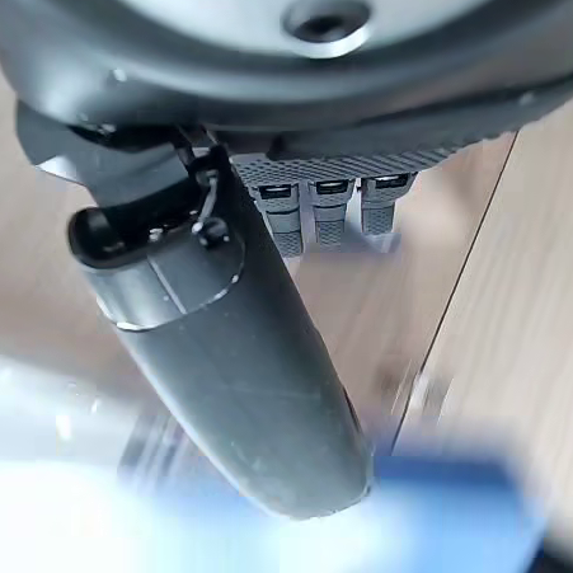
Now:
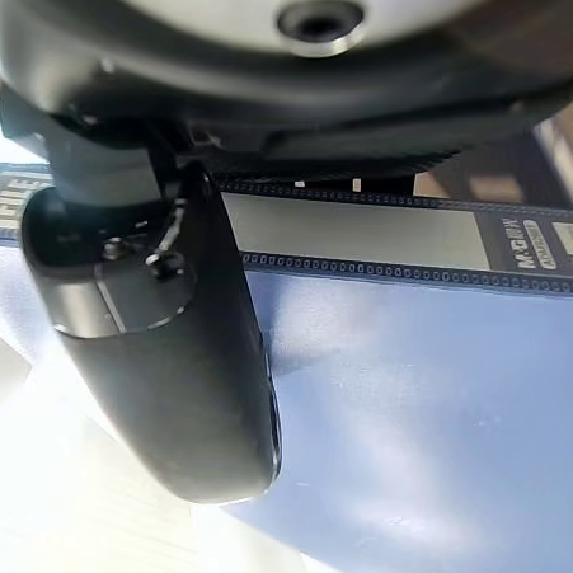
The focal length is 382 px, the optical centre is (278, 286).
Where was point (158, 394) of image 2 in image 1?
moved
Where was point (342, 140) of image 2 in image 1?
on the gripper
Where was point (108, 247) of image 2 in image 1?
on the gripper
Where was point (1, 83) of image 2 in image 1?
on the gripper
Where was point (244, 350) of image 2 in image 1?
on the gripper
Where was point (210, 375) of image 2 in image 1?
on the gripper
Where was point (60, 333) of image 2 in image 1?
on the gripper
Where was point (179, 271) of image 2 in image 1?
on the gripper
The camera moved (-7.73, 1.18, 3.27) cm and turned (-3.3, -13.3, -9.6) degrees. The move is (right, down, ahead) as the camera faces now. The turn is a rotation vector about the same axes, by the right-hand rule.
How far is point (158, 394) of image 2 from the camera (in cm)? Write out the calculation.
Match in image 1: it moved, so can't triangulate
Depth ≈ 6.8 cm
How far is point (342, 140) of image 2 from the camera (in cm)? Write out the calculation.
Match in image 1: it moves with the camera, so can't triangulate
Depth ≈ 6.0 cm
